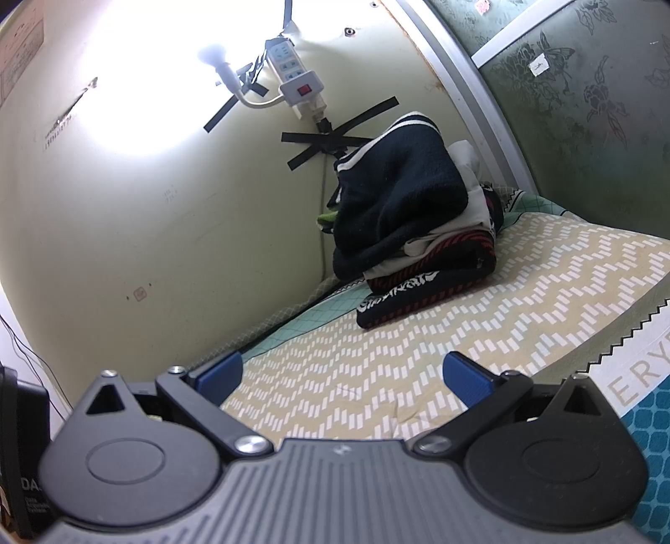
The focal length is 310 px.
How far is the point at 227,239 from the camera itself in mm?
462

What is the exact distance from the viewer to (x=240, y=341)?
49.7 cm

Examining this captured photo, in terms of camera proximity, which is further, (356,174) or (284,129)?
(284,129)

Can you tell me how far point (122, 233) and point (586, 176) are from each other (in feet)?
2.261

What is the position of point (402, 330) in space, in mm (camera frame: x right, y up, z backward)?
(43, -37, -223)

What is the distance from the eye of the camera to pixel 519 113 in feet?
0.904

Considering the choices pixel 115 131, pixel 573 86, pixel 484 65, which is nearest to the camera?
pixel 573 86

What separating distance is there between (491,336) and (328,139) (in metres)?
0.361

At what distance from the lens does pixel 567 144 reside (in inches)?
8.94

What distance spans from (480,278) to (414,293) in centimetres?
5.1

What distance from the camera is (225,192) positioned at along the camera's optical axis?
0.442 metres

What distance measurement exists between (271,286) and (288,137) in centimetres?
22.9

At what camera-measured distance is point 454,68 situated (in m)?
0.325

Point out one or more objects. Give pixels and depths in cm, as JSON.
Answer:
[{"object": "green patterned panel", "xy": [586, 125], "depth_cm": 18.4}, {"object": "sheet", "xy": [481, 317], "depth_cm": 17.7}, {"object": "lit lamp", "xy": [213, 62], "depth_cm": 29.3}, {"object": "power strip", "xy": [297, 79], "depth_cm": 30.6}]

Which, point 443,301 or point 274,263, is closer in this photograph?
point 443,301

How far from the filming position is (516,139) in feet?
1.045

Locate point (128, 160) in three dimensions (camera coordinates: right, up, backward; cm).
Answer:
(-37.8, 21.1, -40.9)

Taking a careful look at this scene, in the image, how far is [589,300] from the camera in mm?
123
